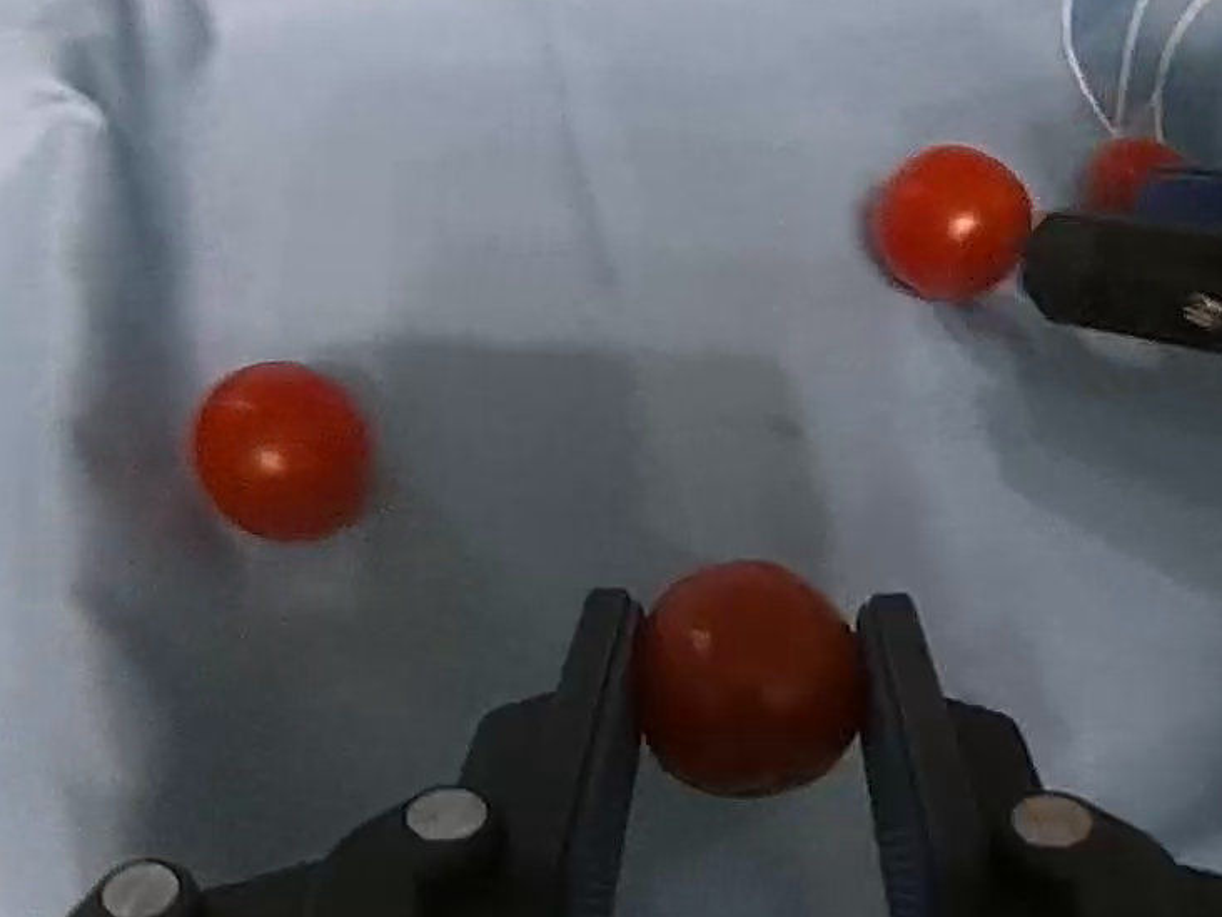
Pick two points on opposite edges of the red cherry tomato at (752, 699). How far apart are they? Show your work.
Physical span ≈ 2.6 cm
Endpoints: (735, 564), (764, 794)
Span in the image = √((764 - 735)² + (794 - 564)²) = 232 px
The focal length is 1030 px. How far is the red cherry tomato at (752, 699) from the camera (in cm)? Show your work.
Distance = focal length × physical span / span in the image = 1030 × 2.6 / 232 = 11.5 cm
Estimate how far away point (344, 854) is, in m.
0.069
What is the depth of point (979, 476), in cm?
18.7
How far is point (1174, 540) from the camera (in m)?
0.189
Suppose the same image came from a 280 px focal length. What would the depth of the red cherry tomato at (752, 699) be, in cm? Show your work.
Distance = focal length × physical span / span in the image = 280 × 2.6 / 232 = 3.1 cm
